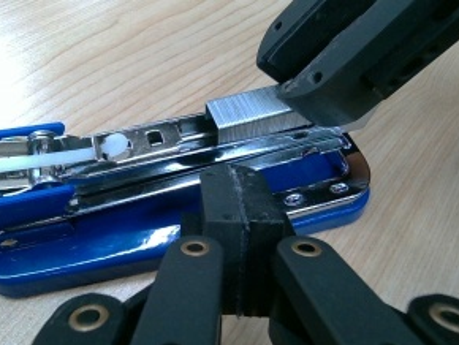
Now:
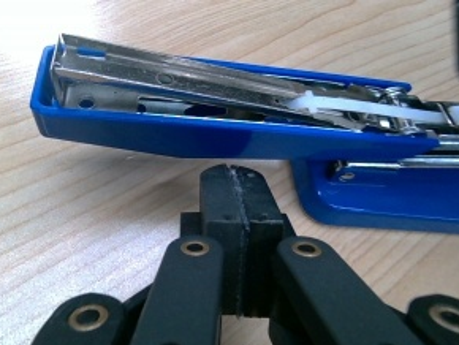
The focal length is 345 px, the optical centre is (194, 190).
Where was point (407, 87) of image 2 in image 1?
[57, 128]
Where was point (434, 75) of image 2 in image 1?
[194, 82]
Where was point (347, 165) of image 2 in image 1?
out of view
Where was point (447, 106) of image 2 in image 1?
[101, 138]
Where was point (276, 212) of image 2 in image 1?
on the gripper
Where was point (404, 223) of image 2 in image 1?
[107, 272]
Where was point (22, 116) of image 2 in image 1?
out of view
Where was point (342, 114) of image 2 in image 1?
out of view
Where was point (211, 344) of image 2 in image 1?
on the gripper
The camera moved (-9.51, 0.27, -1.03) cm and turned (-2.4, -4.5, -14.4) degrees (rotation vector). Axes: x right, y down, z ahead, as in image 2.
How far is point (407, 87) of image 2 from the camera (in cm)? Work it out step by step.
Same point in image 1: (57, 128)
Lens distortion: small
Corrected for the turn = (57, 128) rotated by (2.4, 4.5, 14.4) degrees = (107, 86)
Parallax in x = 107 - 407 = -300 px
Pixels from centre = 107 - 194 = -87 px
Depth = (focal length * move right - pixels from centre * move ahead) / parallax = (345 * (-9.51) - (-87) * (-1.03)) / (-300) = (-3280.95 - 89.61) / (-300) = -3370.56 / (-300) = 11.2 cm
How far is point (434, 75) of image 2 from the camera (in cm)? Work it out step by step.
Same point in image 1: (194, 82)
Lens distortion: small
Corrected for the turn = (194, 82) rotated by (2.4, 4.5, 14.4) degrees = (250, 72)
Parallax in x = 250 - 434 = -184 px
Pixels from centre = 250 - 194 = 56 px
Depth = (focal length * move right - pixels from centre * move ahead) / parallax = (345 * (-9.51) - 56 * (-1.03)) / (-184) = (-3280.95 - (-57.68)) / (-184) = -3223.27 / (-184) = 17.5 cm
